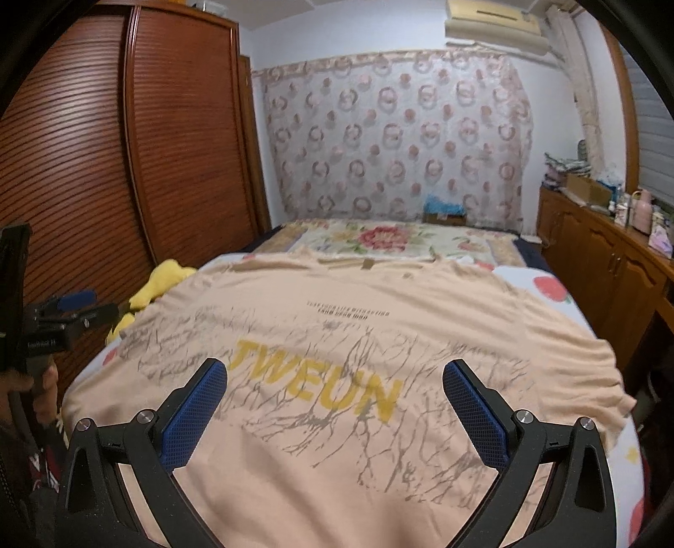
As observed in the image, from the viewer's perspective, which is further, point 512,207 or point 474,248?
point 512,207

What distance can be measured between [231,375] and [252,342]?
2.22 inches

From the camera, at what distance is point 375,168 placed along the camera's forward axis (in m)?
1.854

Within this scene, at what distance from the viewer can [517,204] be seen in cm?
158.7

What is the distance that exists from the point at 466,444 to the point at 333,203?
6.878 feet

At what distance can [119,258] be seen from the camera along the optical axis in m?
0.634

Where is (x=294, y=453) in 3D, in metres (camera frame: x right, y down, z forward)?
(-0.035, 0.135, 0.181)

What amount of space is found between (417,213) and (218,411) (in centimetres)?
198.9

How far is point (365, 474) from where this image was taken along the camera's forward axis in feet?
0.531

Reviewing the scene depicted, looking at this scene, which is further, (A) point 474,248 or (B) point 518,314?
(A) point 474,248

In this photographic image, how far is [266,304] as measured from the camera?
1.239ft

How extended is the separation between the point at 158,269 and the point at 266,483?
625 millimetres

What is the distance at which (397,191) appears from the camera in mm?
1896

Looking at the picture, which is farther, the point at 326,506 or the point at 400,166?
the point at 400,166

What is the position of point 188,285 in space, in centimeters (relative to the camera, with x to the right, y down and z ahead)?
(-28.9, -0.4, 45.2)

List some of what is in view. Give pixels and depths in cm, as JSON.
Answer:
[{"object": "brown slatted wardrobe", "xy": [127, 169], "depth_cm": 58.8}, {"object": "floral quilt", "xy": [379, 240], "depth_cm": 122.5}, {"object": "peach T-shirt", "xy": [346, 337], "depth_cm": 30.2}]

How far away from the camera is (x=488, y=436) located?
0.066 m

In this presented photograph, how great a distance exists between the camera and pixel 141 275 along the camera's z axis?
2.392 ft
